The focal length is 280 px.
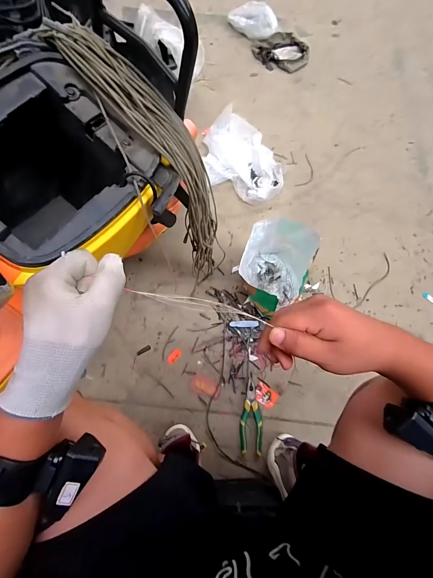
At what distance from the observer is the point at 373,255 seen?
1.025 meters

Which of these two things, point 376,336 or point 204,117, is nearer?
point 376,336

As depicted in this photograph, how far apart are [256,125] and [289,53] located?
493mm

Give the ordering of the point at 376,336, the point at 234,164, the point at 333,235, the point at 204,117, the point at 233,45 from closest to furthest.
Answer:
the point at 376,336, the point at 333,235, the point at 234,164, the point at 204,117, the point at 233,45

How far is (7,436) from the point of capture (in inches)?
9.41

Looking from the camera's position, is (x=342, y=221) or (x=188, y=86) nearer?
(x=188, y=86)

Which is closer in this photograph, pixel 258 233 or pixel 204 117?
pixel 258 233

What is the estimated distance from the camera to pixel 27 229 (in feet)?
2.037

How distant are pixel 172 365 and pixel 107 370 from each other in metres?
0.196

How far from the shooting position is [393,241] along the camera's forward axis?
1.051 m

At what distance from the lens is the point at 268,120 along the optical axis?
50.31 inches

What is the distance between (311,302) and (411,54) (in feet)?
6.292

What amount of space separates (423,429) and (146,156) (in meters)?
0.508

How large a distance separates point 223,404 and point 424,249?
36.33 inches

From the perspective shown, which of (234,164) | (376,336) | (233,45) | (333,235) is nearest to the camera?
(376,336)

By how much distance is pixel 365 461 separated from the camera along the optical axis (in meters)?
0.357

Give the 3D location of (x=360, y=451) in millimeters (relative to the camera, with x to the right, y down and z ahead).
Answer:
(187, 210, 366)

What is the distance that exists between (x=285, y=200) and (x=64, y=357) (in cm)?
104.7

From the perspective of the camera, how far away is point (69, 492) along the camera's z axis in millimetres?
258

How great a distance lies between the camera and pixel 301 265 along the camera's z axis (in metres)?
0.918

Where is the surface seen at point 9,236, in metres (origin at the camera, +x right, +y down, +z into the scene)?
(-0.292, -0.074, 0.393)

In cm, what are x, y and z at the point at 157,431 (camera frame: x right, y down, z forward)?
(-16.5, 39.6, 78.4)

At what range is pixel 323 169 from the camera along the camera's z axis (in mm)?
1190
